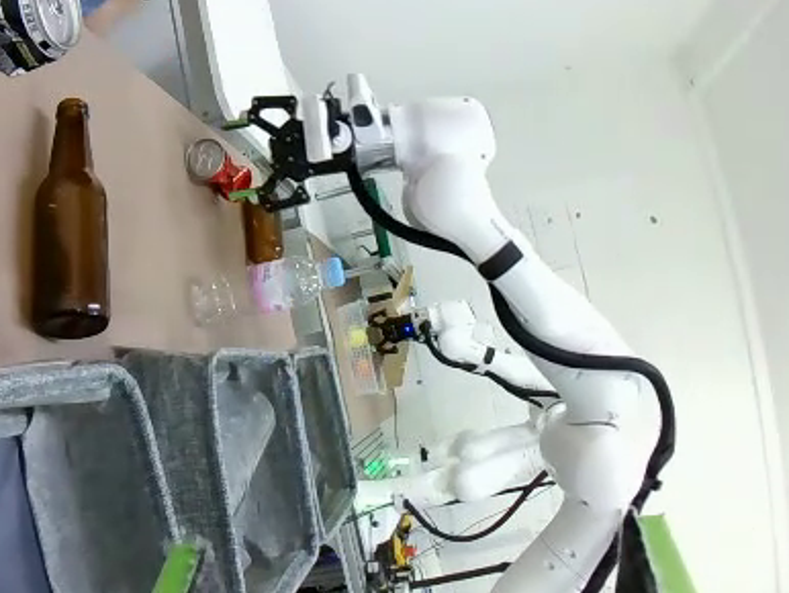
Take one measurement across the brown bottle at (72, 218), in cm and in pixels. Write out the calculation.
True span ≈ 5.1 cm
Opposite edges: (35, 218), (105, 218)
Span in the image = 105 - 35 = 70 px
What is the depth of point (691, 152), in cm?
307.9
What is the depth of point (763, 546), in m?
2.942
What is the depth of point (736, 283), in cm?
301.3
